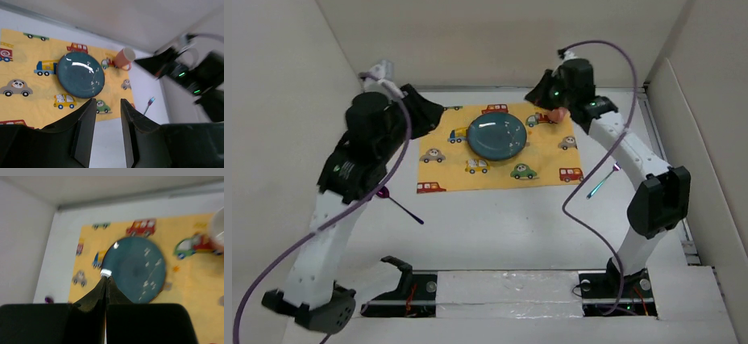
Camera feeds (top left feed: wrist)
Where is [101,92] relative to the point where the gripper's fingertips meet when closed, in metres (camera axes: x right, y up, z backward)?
(-0.046, -0.016, -0.480)

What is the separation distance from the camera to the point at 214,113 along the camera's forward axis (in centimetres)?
32.8

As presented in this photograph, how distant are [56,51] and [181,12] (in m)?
0.65

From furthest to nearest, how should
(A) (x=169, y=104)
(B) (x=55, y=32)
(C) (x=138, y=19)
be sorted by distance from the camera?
(A) (x=169, y=104) > (C) (x=138, y=19) > (B) (x=55, y=32)

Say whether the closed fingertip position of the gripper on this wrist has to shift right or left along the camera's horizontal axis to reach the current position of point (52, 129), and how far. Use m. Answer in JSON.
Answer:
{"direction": "left", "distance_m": 0.024}

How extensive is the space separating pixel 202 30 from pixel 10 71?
0.96m

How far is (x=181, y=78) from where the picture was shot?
367 mm

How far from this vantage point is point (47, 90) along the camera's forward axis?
19.69 inches

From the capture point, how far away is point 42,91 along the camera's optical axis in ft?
1.61

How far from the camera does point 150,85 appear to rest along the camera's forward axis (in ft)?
2.81

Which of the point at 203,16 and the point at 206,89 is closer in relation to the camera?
the point at 206,89

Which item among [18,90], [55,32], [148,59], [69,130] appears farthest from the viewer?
[55,32]

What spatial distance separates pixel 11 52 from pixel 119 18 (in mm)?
491

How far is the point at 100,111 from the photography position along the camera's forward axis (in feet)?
1.95

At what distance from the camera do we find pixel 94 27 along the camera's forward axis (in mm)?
709

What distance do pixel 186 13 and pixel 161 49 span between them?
311 mm

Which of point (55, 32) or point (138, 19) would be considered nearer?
point (55, 32)

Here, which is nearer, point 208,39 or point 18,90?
point 18,90

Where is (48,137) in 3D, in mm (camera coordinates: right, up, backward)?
(-21, -17, -45)

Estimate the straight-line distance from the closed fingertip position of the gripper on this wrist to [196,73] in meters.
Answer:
0.30

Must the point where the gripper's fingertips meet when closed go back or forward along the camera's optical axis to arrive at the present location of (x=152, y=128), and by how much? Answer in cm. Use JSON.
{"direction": "back", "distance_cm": 7.8}

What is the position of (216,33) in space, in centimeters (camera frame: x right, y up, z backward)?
(55.6, 28.2, -72.8)

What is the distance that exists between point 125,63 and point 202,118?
53.1 cm

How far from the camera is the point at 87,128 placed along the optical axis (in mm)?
107

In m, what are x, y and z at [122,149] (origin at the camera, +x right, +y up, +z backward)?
(0.043, -0.277, -0.597)

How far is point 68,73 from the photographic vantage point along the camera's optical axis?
1.840ft

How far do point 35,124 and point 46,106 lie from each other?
0.223ft
